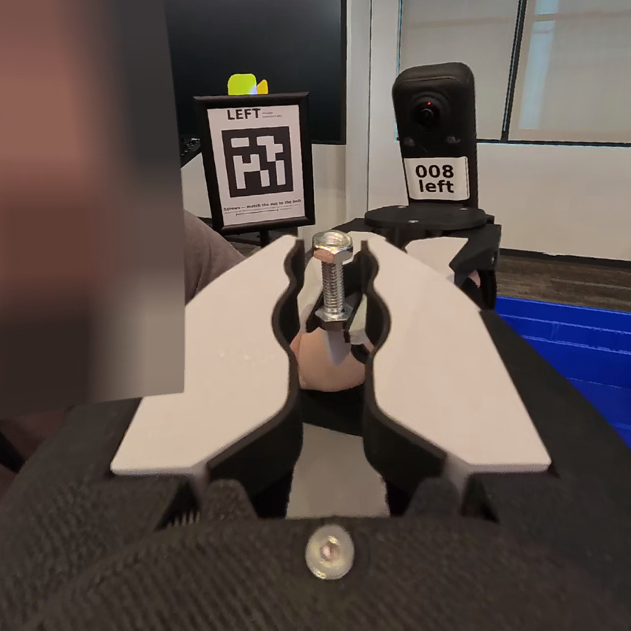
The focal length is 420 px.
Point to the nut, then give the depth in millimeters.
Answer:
(332, 315), 155 millimeters

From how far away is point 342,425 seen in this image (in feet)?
1.61

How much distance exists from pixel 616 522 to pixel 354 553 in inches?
1.44

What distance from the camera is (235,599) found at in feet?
0.17

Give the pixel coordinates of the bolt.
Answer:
(332, 284)

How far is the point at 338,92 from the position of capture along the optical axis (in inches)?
51.66

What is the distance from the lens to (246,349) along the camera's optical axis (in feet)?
0.29

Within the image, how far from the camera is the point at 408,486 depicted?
3.06 inches

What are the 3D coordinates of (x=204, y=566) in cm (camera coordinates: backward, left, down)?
(-5.4, 1.3, 2.9)

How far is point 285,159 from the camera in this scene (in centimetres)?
93.0

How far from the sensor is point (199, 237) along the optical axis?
46.7cm

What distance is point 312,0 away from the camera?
1.21m

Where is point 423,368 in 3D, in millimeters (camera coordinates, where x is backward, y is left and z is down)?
(-81, -21, 9)
